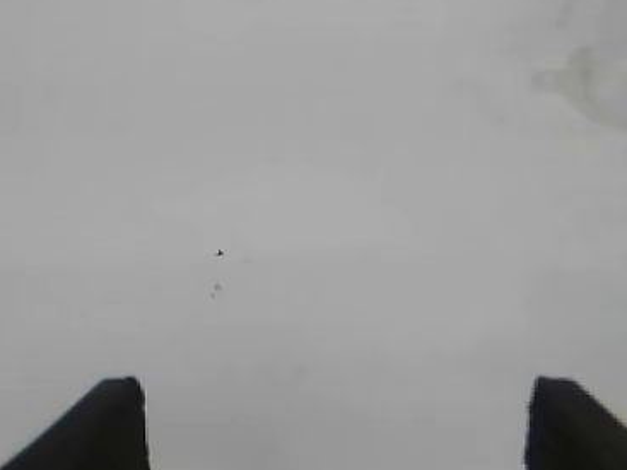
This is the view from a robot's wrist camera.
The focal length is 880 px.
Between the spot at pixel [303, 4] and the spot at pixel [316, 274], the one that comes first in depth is the spot at pixel [316, 274].
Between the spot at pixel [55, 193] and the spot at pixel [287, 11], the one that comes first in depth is the spot at pixel [55, 193].
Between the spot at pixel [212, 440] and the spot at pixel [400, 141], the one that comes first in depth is the spot at pixel [212, 440].
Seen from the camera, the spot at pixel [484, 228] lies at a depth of 415 millimetres.
